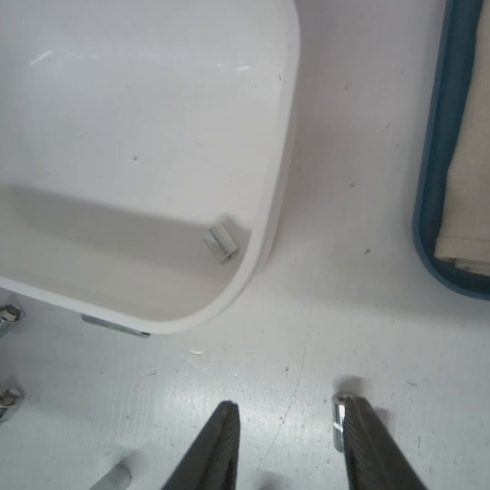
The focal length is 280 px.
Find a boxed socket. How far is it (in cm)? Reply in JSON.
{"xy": [222, 246], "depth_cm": 17.7}
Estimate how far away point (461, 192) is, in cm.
14.5
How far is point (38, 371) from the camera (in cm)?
20.5
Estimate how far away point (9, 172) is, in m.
0.22
